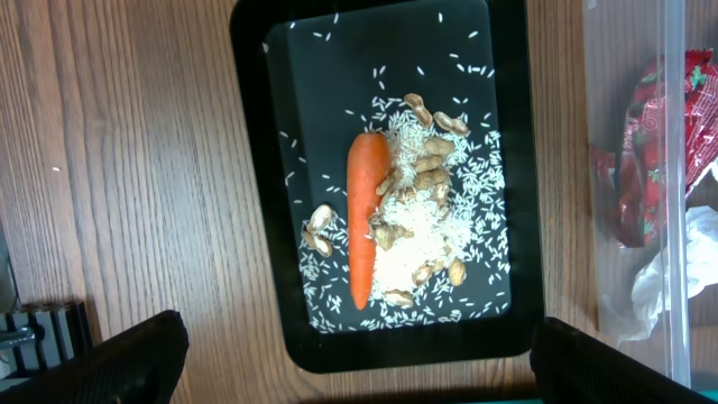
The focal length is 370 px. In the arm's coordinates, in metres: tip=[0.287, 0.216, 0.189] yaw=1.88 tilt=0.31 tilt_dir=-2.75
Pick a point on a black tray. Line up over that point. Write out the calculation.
Black tray: pixel (491, 337)
Spot straight below the gripper: (365, 216)
Error right in the picture ≈ 0.102 m
Error up in the picture ≈ -0.099 m
Picture right, in the arm's axes = (cos(yaw), sin(yaw)) = (cos(1.88), sin(1.88)) = (-0.304, 0.953)
Picture up, in the arm's axes = (-sin(yaw), cos(yaw)) = (-0.953, -0.304)
Move = error right × picture right + error up × picture up = 0.102 × (-0.304, 0.953) + (-0.099) × (-0.953, -0.304) = (0.063, 0.127) m
Target = tip + move = (0.287, 0.216) + (0.063, 0.127) = (0.350, 0.343) m
Distance to move = √(0.063² + 0.127²) = 0.142 m
Lined up to begin with (within 0.02 m)? 0.142 ≥ 0.02, so no
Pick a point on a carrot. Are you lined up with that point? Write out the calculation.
Carrot: pixel (370, 155)
Spot straight below the gripper: (365, 216)
Error right in the picture ≈ 0.004 m
Error up in the picture ≈ 0.044 m
Picture right, in the arm's axes = (cos(yaw), sin(yaw)) = (cos(1.88), sin(1.88)) = (-0.304, 0.953)
Picture up, in the arm's axes = (-sin(yaw), cos(yaw)) = (-0.953, -0.304)
Move = error right × picture right + error up × picture up = 0.004 × (-0.304, 0.953) + 0.044 × (-0.953, -0.304) = (-0.043, -0.010) m
Target = tip + move = (0.287, 0.216) + (-0.043, -0.010) = (0.244, 0.206) m
Distance to move = √((-0.043)² + (-0.010)²) = 0.044 m
Lined up (within 0.02 m)? 0.044 ≥ 0.02, so no
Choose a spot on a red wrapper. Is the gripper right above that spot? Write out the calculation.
Red wrapper: pixel (629, 170)
Spot straight below the gripper: (365, 216)
Error right in the picture ≈ 0.176 m
Error up in the picture ≈ 0.036 m
Picture right, in the arm's axes = (cos(yaw), sin(yaw)) = (cos(1.88), sin(1.88)) = (-0.304, 0.953)
Picture up, in the arm's axes = (-sin(yaw), cos(yaw)) = (-0.953, -0.304)
Move = error right × picture right + error up × picture up = 0.176 × (-0.304, 0.953) + 0.036 × (-0.953, -0.304) = (-0.088, 0.157) m
Target = tip + move = (0.287, 0.216) + (-0.088, 0.157) = (0.199, 0.373) m
Distance to move = √((-0.088)² + 0.157²) = 0.180 m
Lined up (within 0.02 m)? 0.180 ≥ 0.02, so no
